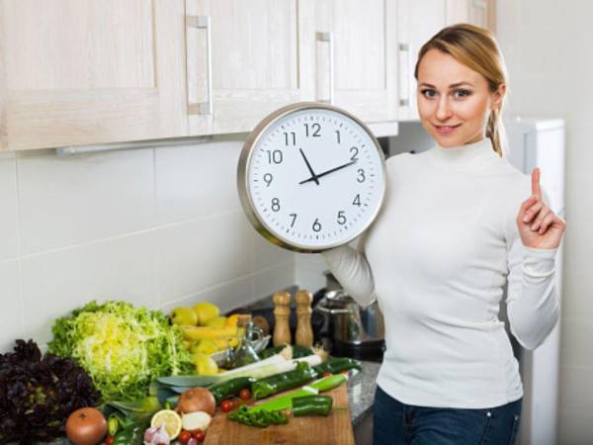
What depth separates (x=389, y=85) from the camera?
2674 millimetres

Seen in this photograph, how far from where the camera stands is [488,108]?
163 centimetres

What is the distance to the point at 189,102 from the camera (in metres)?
1.83

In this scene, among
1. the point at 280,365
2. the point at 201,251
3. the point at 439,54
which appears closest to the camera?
the point at 439,54

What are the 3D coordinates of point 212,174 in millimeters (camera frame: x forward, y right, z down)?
(2680, -250, -144)

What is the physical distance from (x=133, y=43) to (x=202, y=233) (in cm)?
105

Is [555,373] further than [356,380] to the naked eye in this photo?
Yes

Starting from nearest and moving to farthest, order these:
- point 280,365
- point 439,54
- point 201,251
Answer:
point 439,54 → point 280,365 → point 201,251

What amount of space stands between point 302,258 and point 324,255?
4.96 feet

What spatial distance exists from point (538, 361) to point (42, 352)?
181cm

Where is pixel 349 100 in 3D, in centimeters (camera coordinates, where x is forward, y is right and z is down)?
(243, 14, -33)

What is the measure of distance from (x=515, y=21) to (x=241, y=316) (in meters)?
1.98

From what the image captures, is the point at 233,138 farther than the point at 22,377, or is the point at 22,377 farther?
the point at 233,138

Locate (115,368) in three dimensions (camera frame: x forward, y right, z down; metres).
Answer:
(2.02, -0.41, 0.33)

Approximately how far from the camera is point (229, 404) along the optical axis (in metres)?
1.98

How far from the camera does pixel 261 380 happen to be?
2123 millimetres

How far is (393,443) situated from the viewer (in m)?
1.74

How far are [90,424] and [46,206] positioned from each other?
0.54 meters

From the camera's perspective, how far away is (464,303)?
1.61 metres

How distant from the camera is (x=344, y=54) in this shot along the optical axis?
240 cm

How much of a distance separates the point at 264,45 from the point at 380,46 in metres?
0.63

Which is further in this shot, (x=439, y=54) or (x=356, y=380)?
(x=356, y=380)

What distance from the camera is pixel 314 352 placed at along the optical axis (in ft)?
7.85
